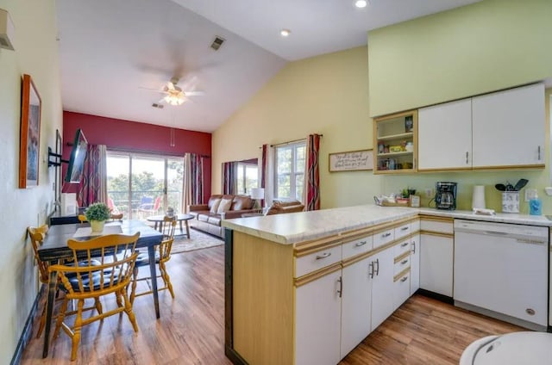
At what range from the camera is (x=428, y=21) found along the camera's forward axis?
9.18ft

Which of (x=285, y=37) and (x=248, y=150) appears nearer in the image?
(x=285, y=37)

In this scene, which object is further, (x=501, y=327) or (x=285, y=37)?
(x=285, y=37)

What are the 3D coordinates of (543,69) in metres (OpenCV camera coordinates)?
(2.40, -1.02, 2.14)

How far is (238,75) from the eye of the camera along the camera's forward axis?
5.24m

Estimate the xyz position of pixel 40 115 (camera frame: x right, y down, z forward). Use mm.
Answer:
(-2263, -641, 2289)

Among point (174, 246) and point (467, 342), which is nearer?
point (467, 342)

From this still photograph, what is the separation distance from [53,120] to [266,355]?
4.40 metres

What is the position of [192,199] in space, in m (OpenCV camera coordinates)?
(-2.61, 0.53, 7.48)

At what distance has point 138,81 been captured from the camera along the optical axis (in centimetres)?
494

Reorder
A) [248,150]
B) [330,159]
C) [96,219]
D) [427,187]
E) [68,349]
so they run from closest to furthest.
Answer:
[68,349] → [96,219] → [427,187] → [330,159] → [248,150]

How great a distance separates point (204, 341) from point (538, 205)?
11.0ft

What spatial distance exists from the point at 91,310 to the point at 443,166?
4047mm

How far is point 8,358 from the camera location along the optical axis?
57.9 inches

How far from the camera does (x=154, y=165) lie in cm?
701

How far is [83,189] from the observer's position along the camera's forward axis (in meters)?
5.75

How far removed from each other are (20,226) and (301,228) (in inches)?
83.9

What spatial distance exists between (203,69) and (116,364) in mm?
4773

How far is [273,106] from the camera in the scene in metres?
5.55

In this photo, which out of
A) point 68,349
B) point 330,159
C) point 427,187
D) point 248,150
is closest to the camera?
point 68,349

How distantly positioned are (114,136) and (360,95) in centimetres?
610

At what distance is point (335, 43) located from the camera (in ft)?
12.3

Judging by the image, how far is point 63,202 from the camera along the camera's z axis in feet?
12.1
